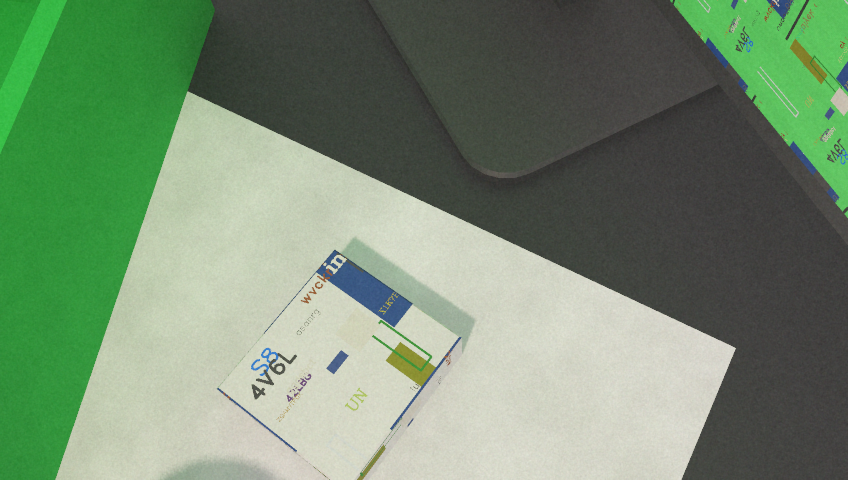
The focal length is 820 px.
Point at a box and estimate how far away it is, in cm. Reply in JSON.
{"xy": [343, 370], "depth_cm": 35.6}
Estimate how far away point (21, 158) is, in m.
0.316
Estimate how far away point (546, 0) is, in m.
0.458
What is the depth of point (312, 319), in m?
0.367
